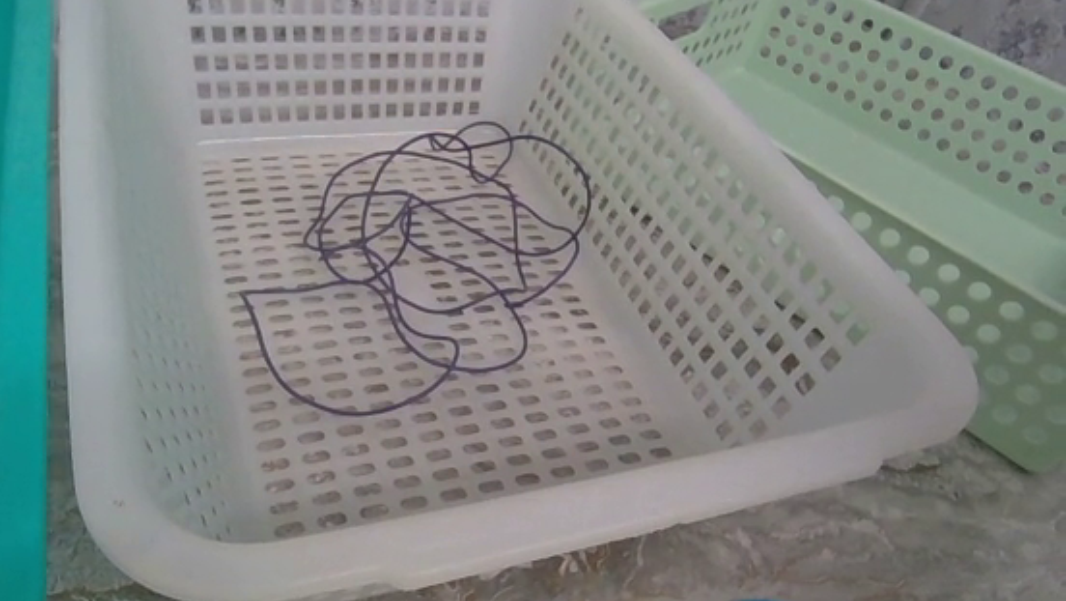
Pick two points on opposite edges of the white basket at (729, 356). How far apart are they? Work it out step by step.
True span ≈ 26.1 cm
Opposite edges: (65, 270), (868, 251)
Apparent span = sqrt((868 - 65)^2 + (270 - 251)^2) = 803 px
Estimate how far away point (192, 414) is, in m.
0.252
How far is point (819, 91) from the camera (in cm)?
56.5
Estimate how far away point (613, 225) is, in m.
0.379
